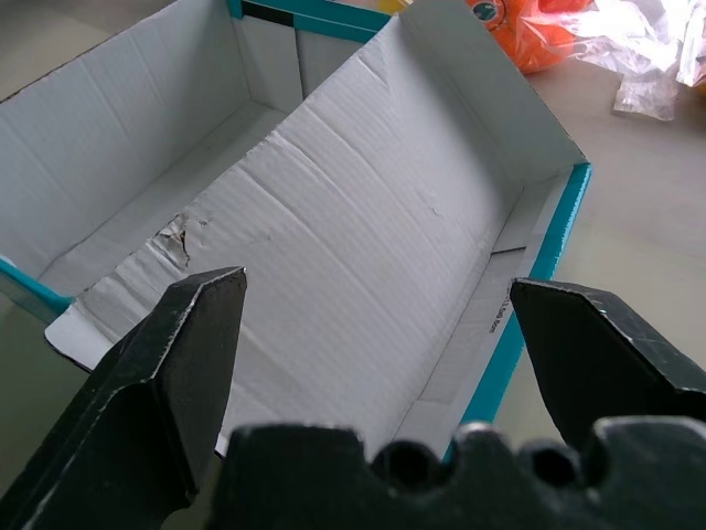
Does the surface at (601, 343) sit beyond the 5 in mark from the camera?
1) Yes
2) No
2) No
How far away does the surface at (86, 179) sit from the point where this was shot?
1) 42 in
2) 27 in
3) 11 in
4) 17 in
3) 11 in
Between the surface at (102, 294) and the surface at (583, 382), how far is it?
1) 5 in
2) 9 in
3) 22 in
4) 14 in
1) 5 in
What's the distance from my viewpoint to the surface at (314, 205)?
1) 4 in
2) 8 in
3) 3 in
4) 5 in
2) 8 in
